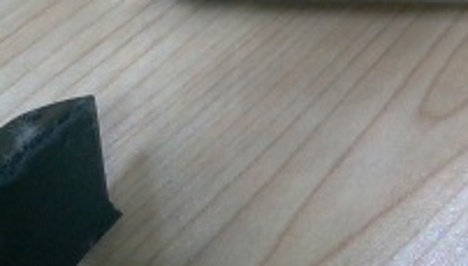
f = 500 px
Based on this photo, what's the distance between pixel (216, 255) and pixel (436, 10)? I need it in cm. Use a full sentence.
The Euclidean distance from pixel (216, 255) to pixel (436, 10) measures 7.2 cm.
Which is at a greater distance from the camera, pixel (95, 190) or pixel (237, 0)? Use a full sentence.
For pixel (95, 190) versus pixel (237, 0), the deeper object is pixel (237, 0).
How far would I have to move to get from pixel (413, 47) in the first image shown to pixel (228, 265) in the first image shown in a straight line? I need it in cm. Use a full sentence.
The actual distance between pixel (413, 47) in the first image shown and pixel (228, 265) in the first image shown is close to 6.0 cm.
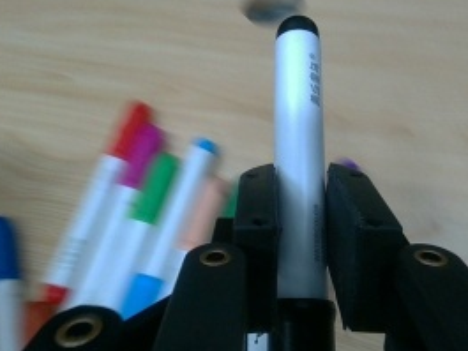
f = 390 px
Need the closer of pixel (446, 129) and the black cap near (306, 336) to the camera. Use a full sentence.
Of the two, pixel (446, 129) and the black cap near (306, 336), the one nearest the camera is the black cap near (306, 336).
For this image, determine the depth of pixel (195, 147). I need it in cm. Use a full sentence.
Pixel (195, 147) has a depth from the camera of 23.8 cm.
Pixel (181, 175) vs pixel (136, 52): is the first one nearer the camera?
yes
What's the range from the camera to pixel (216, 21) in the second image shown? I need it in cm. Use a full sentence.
From the lens, pixel (216, 21) in the second image shown is about 31.5 cm away.
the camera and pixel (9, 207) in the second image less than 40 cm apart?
yes
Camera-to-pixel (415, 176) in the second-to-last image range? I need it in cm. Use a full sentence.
Pixel (415, 176) in the second-to-last image has a depth from the camera of 9.6 cm.
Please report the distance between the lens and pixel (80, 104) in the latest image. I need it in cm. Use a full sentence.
In camera coordinates, pixel (80, 104) in the latest image has a depth of 30.0 cm.
